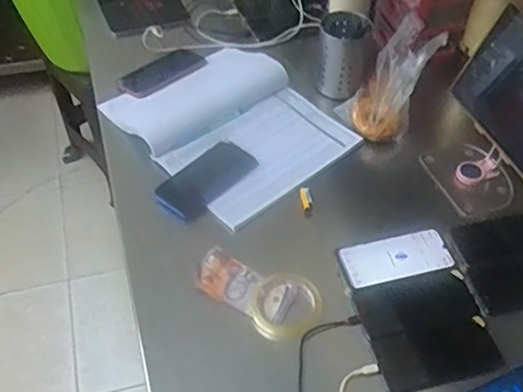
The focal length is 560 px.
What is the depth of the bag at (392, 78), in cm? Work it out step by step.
Edge pixels: (447, 32), (366, 141)
True size parallel to the image plane ≈ 23.6 cm
Size in the image = √((447 − 366)² + (141 − 32)²) = 136 px
Depth = focal length × true size / size in the image = 560 × 23.6 / 136 = 97.2 cm
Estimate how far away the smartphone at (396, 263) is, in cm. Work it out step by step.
Edge pixels: (341, 271), (446, 247)
True size parallel to the image plane ≈ 15.9 cm
Size in the image = √((446 − 341)² + (271 − 247)²) = 108 px
Depth = focal length × true size / size in the image = 560 × 15.9 / 108 = 82.4 cm
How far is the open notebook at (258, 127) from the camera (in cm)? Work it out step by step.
Edge pixels: (98, 108), (360, 142)
True size parallel to the image plane ≈ 46.2 cm
Size in the image = √((360 − 98)² + (142 − 108)²) = 264 px
Depth = focal length × true size / size in the image = 560 × 46.2 / 264 = 98.0 cm
